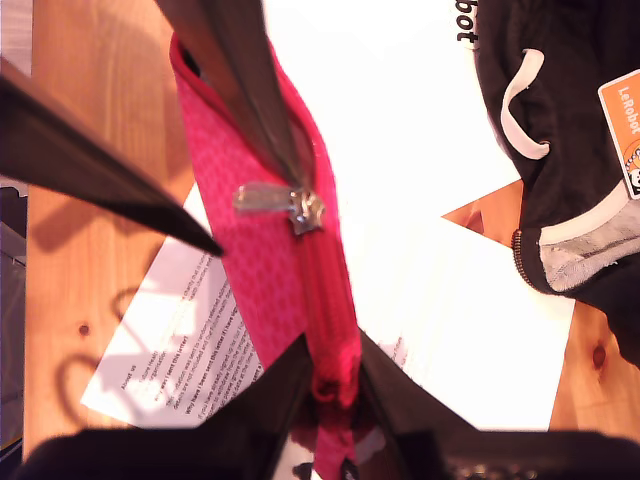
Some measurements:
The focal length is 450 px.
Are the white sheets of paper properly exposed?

No, large parts of them are so bright that they look washed out.

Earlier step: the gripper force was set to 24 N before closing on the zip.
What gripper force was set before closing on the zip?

24 N

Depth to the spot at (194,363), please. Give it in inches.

11.4 inches

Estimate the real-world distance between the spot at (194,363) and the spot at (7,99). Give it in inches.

9.3 inches

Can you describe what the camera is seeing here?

Dark gripper fingers reach in around a bright pink zipped pouch with a metal zip pull. Beneath it are white sheets of paper, some with printed text, on a wooden surface. A black fabric item with a white loop and an orange LeRobot label lies on the right.

